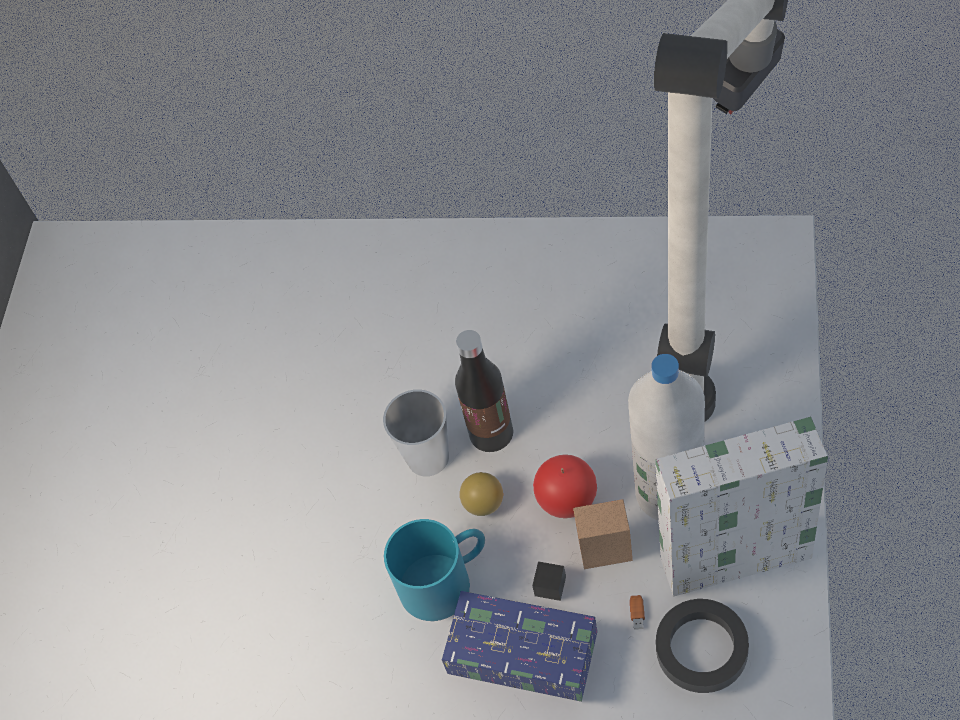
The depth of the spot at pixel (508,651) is 1.7 m.
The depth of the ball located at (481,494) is 1.9 m.
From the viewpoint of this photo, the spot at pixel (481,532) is 1.8 m away.
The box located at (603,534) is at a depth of 1.8 m.
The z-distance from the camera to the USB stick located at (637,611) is 1.8 m.
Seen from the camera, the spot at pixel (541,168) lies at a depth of 3.3 m.
